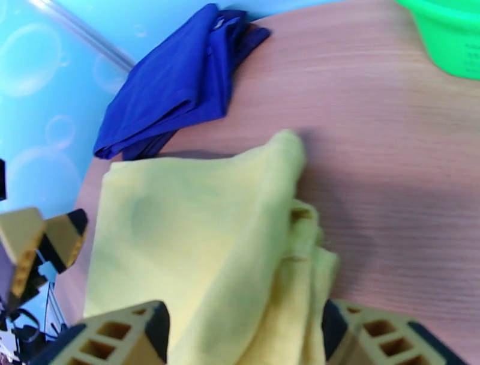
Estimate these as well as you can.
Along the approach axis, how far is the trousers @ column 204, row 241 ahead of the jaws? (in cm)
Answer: Roughly 11.5 centimetres ahead of the tips.
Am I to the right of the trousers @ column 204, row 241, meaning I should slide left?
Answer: yes
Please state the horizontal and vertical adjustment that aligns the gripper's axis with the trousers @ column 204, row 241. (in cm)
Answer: It's 3.9 centimetres to the left and 5.6 centimetres down in the gripper's frame.
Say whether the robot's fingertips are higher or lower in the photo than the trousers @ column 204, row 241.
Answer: In the photo, the robot's fingertips appear lower than the trousers @ column 204, row 241.
